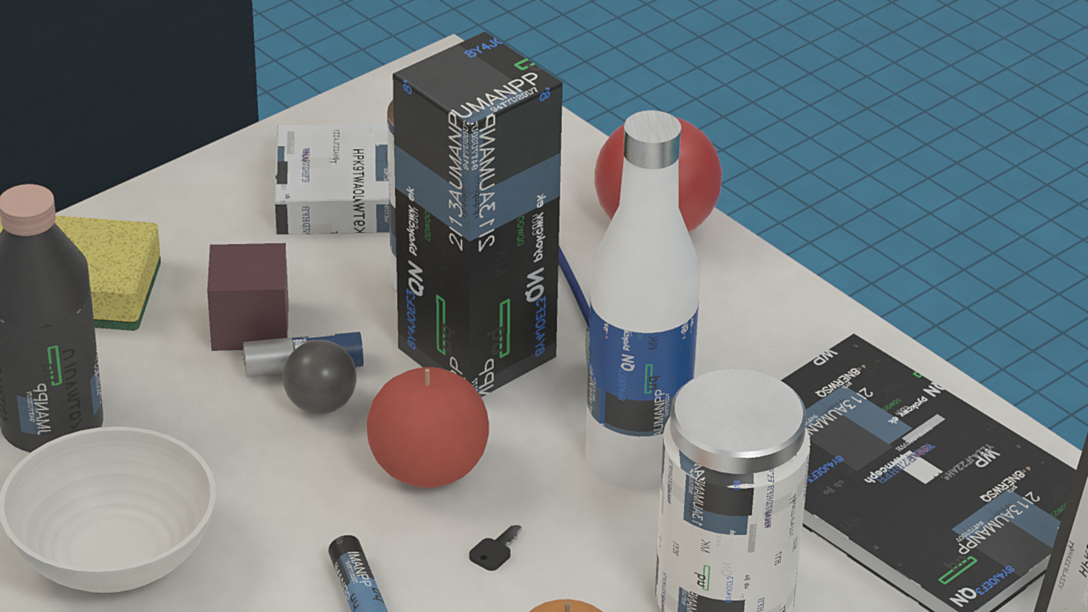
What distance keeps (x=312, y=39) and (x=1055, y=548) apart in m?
1.85

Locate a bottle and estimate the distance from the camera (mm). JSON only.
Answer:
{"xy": [44, 326], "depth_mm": 1621}

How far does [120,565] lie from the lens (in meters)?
1.60

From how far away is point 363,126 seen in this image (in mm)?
1895

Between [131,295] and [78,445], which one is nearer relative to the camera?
[78,445]

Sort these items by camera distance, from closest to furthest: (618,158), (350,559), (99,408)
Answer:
(350,559) < (99,408) < (618,158)

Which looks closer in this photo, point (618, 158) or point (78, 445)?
point (78, 445)

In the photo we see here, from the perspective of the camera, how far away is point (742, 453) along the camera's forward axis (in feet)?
4.86

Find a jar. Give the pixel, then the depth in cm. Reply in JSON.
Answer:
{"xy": [732, 495], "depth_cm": 149.4}

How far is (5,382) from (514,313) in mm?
295

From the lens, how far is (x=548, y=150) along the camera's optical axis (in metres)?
1.65

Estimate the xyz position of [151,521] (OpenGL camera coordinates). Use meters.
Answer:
(-0.219, -0.120, -1.629)

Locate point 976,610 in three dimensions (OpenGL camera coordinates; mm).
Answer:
(234, -165, -1575)

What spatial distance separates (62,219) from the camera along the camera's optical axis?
1.80 meters

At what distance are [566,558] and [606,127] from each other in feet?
5.05

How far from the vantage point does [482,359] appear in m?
1.71

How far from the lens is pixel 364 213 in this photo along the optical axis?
183.8cm

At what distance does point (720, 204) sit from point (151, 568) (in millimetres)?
1533

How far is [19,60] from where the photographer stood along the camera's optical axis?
6.983 feet
